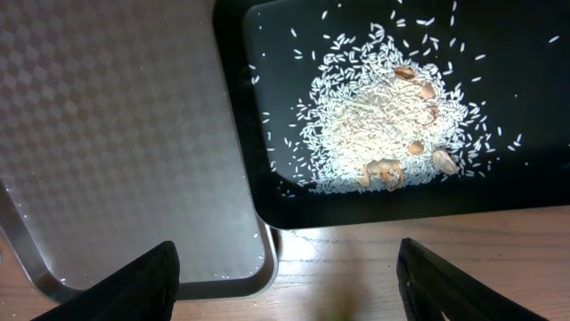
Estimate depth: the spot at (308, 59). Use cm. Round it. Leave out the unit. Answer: 23
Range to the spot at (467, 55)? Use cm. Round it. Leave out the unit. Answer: 22
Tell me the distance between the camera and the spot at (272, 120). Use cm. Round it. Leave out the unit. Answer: 25
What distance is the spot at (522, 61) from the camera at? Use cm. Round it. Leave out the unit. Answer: 21
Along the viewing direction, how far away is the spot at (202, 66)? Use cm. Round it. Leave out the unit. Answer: 25
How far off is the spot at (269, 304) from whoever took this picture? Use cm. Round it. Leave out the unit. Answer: 32
